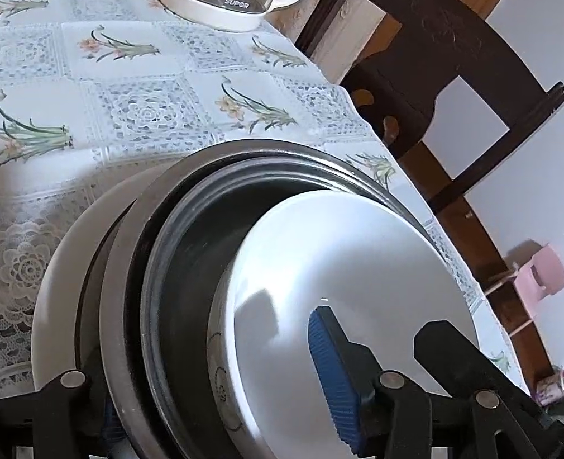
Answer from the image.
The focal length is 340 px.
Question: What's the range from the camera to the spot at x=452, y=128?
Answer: 74.0 in

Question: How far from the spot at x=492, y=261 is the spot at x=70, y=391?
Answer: 87.9 in

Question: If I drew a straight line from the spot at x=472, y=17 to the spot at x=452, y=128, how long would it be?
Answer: 67.7 in

